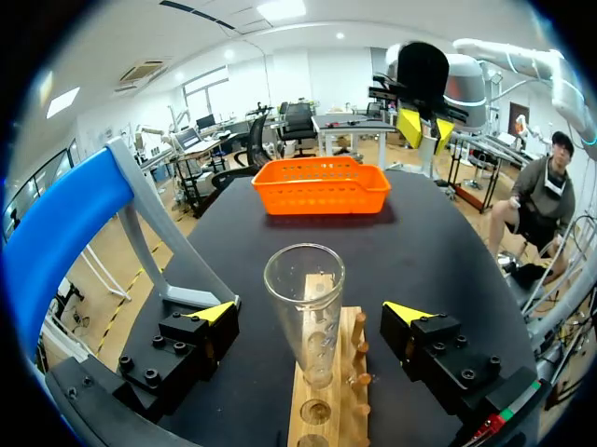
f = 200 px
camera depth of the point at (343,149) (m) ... 2.66
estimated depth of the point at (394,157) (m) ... 3.07
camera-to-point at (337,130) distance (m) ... 1.47
